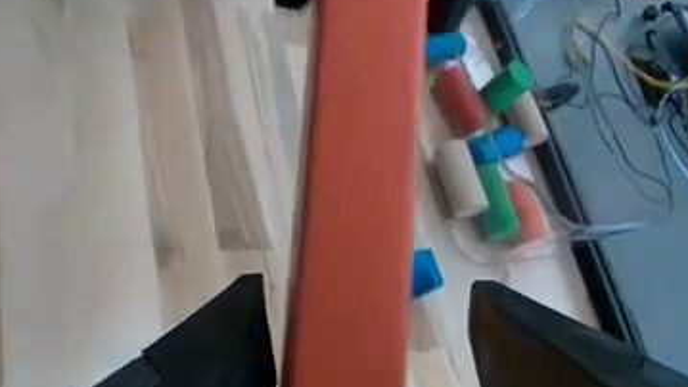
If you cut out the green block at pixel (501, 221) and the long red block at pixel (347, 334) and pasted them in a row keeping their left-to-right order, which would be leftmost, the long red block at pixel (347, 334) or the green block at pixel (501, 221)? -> The long red block
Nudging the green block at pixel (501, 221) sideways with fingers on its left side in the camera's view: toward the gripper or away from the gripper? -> Away from the gripper
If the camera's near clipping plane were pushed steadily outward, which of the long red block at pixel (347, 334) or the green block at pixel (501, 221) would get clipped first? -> The long red block
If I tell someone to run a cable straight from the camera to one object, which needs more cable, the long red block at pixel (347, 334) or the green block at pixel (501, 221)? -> The green block
